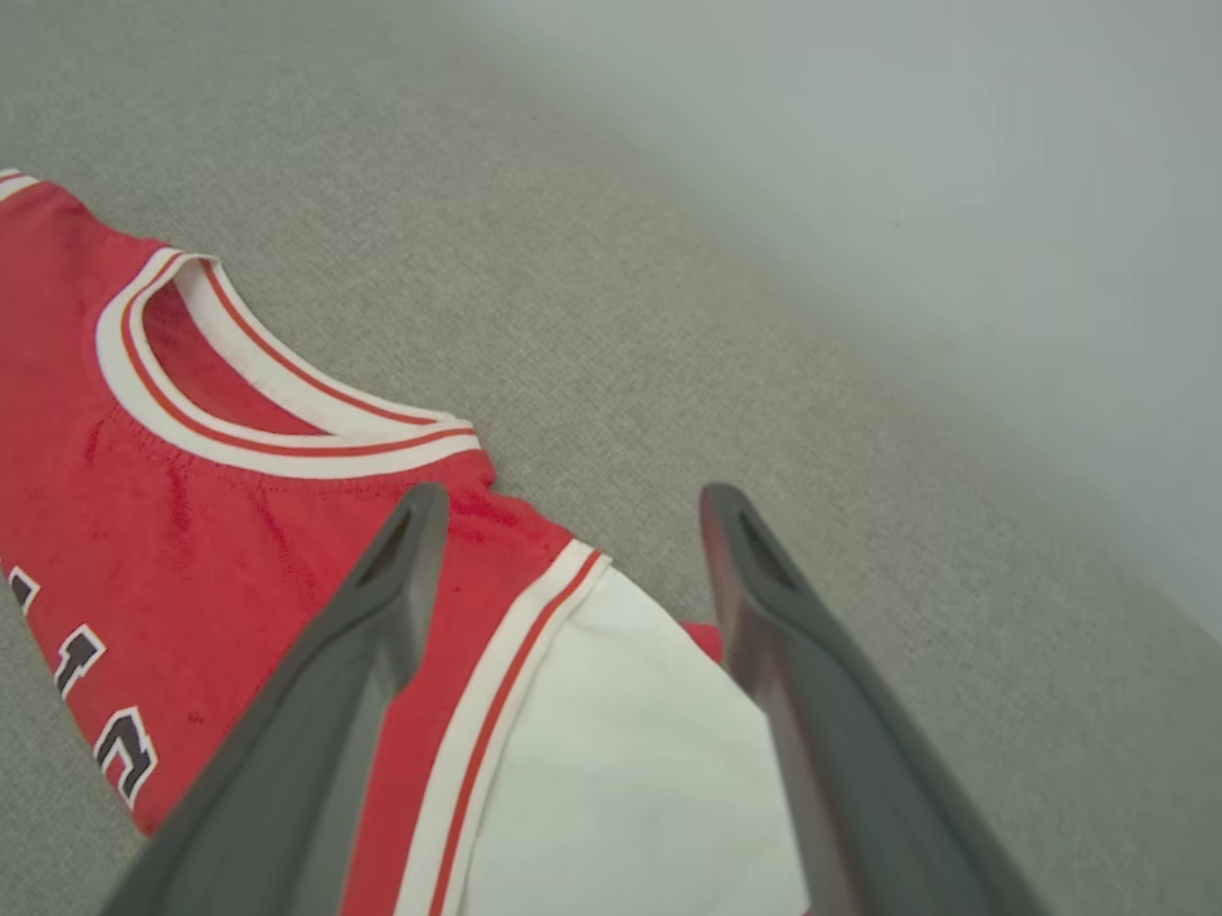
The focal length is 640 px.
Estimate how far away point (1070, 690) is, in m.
0.287
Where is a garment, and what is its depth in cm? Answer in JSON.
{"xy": [182, 475], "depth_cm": 22.7}
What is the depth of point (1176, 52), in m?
0.318
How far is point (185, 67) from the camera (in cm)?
34.8
